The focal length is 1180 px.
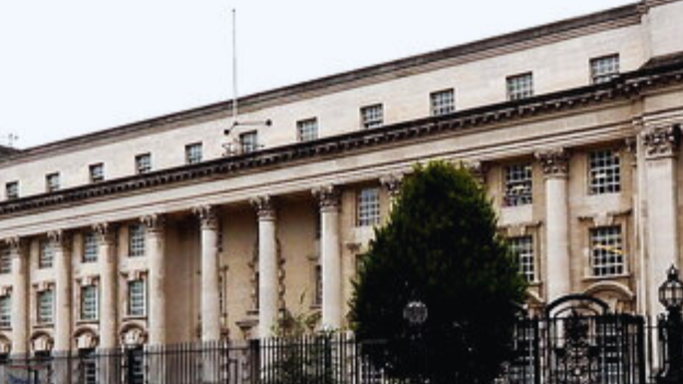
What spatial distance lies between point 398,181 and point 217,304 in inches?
573

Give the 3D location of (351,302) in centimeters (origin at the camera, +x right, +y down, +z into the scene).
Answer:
(34, 374, 3986)

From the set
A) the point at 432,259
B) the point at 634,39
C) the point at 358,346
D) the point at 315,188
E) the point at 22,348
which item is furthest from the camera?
the point at 22,348

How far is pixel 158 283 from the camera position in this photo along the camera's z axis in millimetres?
66087

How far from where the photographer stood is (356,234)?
57923 mm

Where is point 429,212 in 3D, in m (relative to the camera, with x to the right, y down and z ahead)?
(2.79, 0.67, 37.55)

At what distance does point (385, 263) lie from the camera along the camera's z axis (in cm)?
3760

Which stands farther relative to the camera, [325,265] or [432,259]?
[325,265]

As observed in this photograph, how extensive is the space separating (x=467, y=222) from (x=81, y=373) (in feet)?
42.7

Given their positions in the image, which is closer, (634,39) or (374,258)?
(374,258)

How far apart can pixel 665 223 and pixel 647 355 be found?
51.9 feet

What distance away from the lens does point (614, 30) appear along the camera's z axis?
50.3 m

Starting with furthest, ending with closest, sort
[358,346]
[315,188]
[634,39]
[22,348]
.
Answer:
1. [22,348]
2. [315,188]
3. [634,39]
4. [358,346]

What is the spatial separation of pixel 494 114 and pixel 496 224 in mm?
13406

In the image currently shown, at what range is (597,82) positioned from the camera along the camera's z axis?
49461mm

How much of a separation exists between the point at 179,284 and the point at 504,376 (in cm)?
4043

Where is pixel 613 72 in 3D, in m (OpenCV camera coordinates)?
(11.59, -5.09, 50.20)

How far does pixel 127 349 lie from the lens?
111 ft

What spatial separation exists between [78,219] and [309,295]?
17627 mm

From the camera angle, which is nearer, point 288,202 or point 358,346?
point 358,346

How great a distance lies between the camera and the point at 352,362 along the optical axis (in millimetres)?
29838

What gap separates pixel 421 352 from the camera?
25.7 m

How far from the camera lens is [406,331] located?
2985 cm
